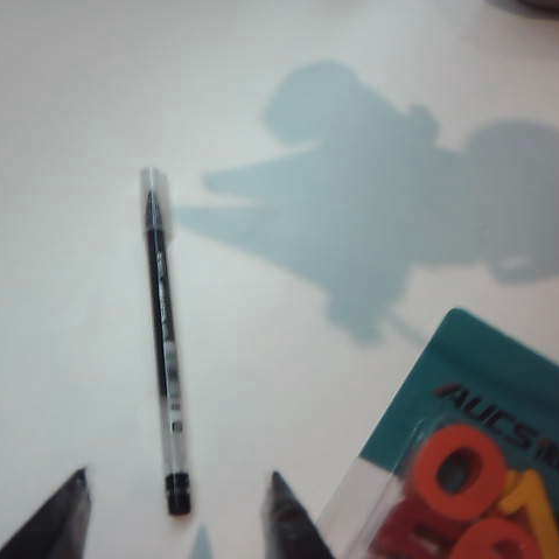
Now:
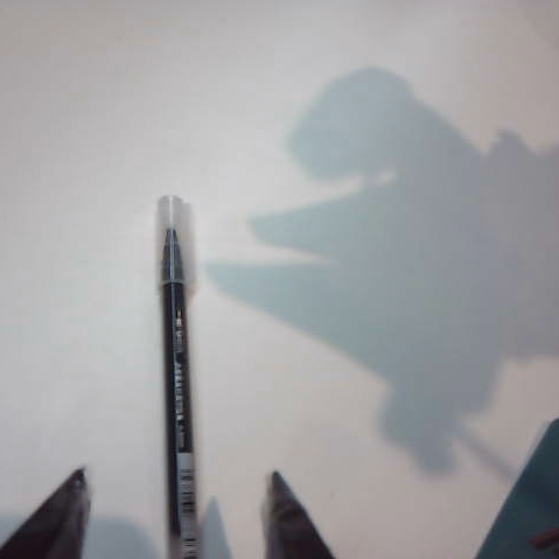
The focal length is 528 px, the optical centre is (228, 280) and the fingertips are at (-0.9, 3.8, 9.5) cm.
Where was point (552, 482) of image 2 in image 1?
[451, 349]
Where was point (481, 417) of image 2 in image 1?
[401, 305]
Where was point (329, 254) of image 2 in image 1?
[276, 199]
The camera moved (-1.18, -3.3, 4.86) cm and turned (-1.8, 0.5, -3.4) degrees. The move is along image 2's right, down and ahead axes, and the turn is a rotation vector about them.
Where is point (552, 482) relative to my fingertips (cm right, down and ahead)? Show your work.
Match in image 1: (451, 349)
Lens distortion: small
Without the rotation = (451, 349) rotated by (1.8, -0.5, 3.4) degrees = (441, 345)
Parallax in y = 345 - 482 = -137 px
Pixels from centre = 345 - 280 = 65 px
Depth = (focal length * move down - pixels from centre * move ahead) / parallax = (528 * (-3.3) - 65 * 4.86) / (-137) = (-1742.4 - 315.9) / (-137) = -2058.3 / (-137) = 15.0 cm
Right of the camera = (x - centre x) * depth / focal length = (552 - 228) * 15.0 / 528 = 9.2 cm
Down from the camera = (y - centre y) * depth / focal length = (482 - 280) * 15.0 / 528 = 5.7 cm
From the fingertips = (right, down, depth) - fingertips = (9.2, 5.7, 15.0) - (-0.9, 3.8, 9.5) = (10.1, 1.9, 5.5) cm
Would the fingertips close on that exact spot? no
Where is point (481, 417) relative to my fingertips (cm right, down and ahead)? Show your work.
Match in image 1: (401, 305)
Lens distortion: small
Without the rotation = (401, 305) rotated by (1.8, -0.5, 3.4) degrees = (394, 298)
Parallax in y = 298 - 417 = -119 px
Pixels from centre = 298 - 280 = 18 px
Depth = (focal length * move down - pixels from centre * move ahead) / parallax = (528 * (-3.3) - 18 * 4.86) / (-119) = (-1742.4 - 87.48) / (-119) = -1829.88 / (-119) = 15.4 cm
Right of the camera = (x - centre x) * depth / focal length = (481 - 228) * 15.4 / 528 = 7.4 cm
Down from the camera = (y - centre y) * depth / focal length = (417 - 280) * 15.4 / 528 = 4.0 cm
From the fingertips = (right, down, depth) - fingertips = (7.4, 4.0, 15.4) - (-0.9, 3.8, 9.5) = (8.3, 0.2, 5.9) cm
Would the fingertips close on that exact spot? no
